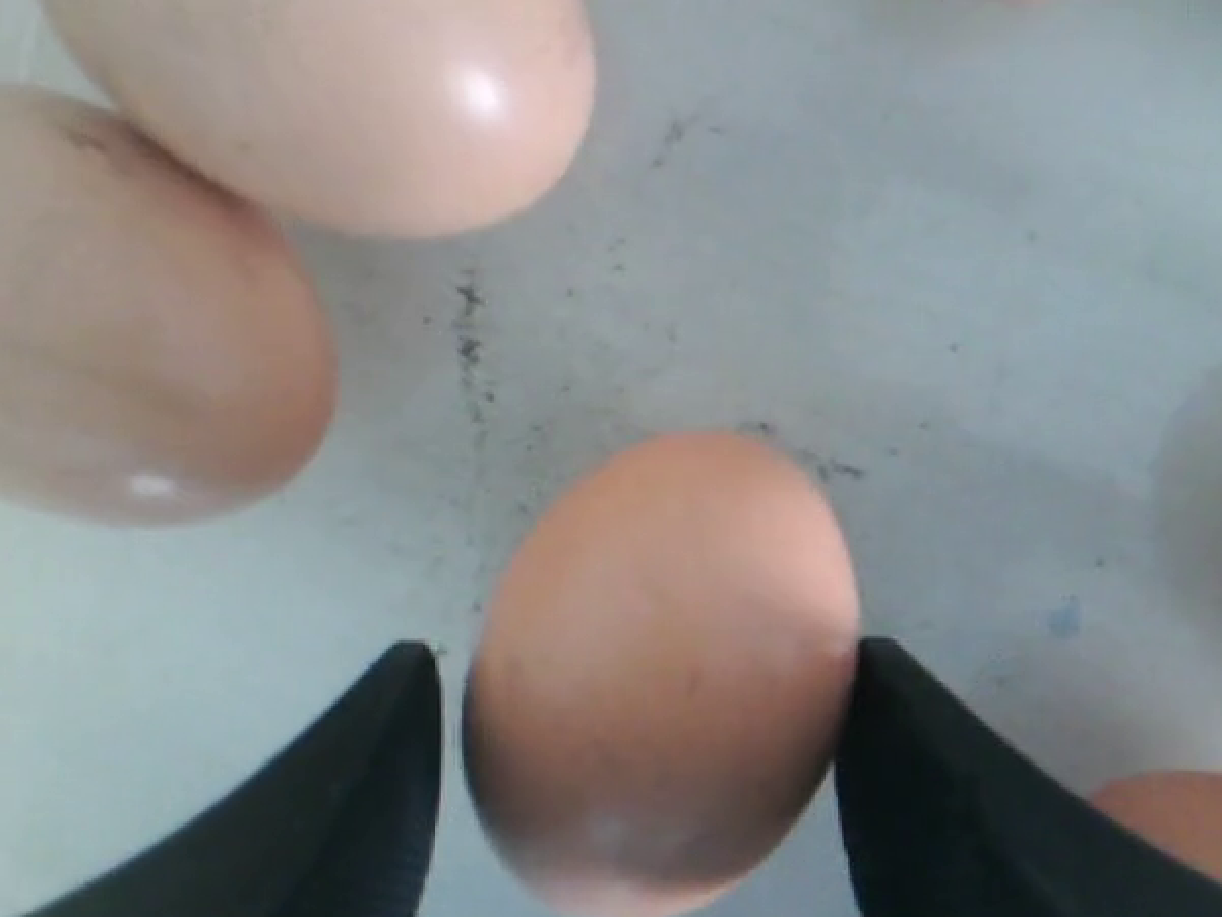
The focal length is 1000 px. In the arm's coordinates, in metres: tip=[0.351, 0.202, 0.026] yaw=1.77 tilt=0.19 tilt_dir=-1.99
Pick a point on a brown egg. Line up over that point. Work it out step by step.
Brown egg: at (661, 676)
Where the gripper would land: (643, 711)
Error right in the image ≈ 0.005 m
Error up in the image ≈ 0.013 m
Image right, in the arm's axes = (cos(yaw), sin(yaw)) = (cos(1.77), sin(1.77)) = (-0.198, 0.980)
Image up, in the arm's axes = (-sin(yaw), cos(yaw)) = (-0.980, -0.198)
Move = error right * image right + error up * image up = 0.005 * (-0.198, 0.980) + 0.013 * (-0.980, -0.198) = (-0.014, 0.002) m
New position = tip + move = (0.351, 0.202) + (-0.014, 0.002) = (0.337, 0.204) m
Distance to move = sqrt((-0.014)^2 + 0.002^2) = 0.014 m
Lined up before moving (within 0.02 m)? 0.014 < 0.02, so yes
